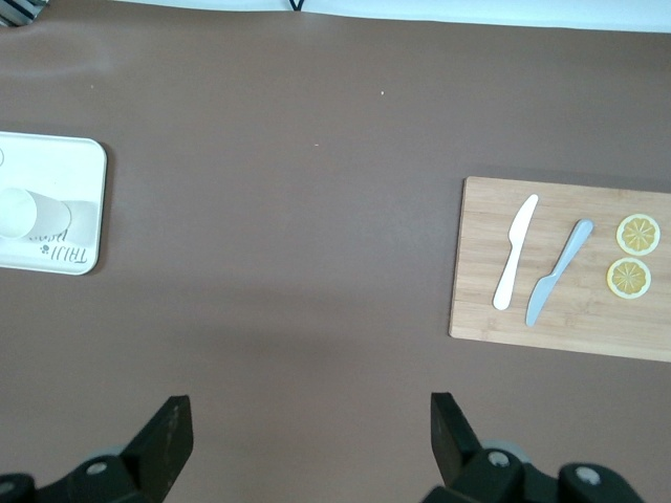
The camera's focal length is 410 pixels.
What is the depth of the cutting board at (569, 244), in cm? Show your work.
Actual size ≈ 23.6 cm
Endpoints: (559, 349), (576, 186)
Apparent size = √((576 - 559)² + (349 - 186)²) = 164 px
Distance = focal length × actual size / apparent size = 410 × 23.6 / 164 = 59.0 cm
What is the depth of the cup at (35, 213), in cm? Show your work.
Actual size ≈ 6.3 cm
Endpoints: (35, 193), (35, 236)
Apparent size = 236 - 193 = 43 px
Distance = focal length × actual size / apparent size = 410 × 6.3 / 43 = 60.1 cm
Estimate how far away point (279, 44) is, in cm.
63.3
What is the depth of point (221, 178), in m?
0.640
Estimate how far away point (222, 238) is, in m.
0.640
